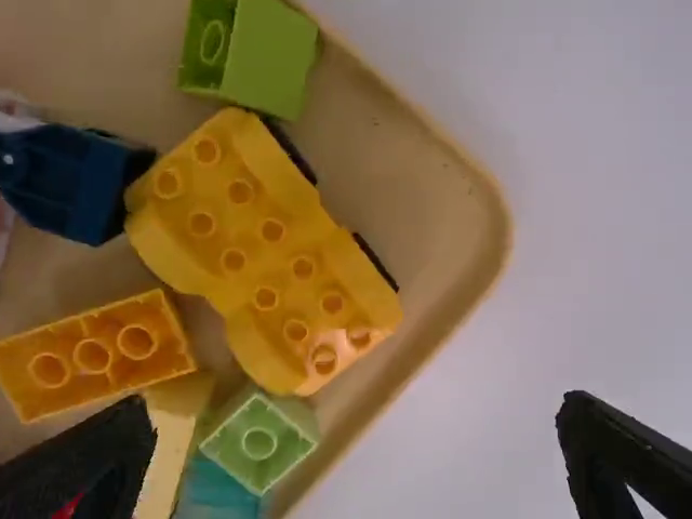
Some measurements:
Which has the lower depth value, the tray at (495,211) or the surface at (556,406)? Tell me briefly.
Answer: I'd say the tray at (495,211).
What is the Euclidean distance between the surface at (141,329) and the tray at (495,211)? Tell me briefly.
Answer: My estimate is 13.9 cm.
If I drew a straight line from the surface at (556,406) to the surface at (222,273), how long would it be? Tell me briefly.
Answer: Around 15.8 cm.
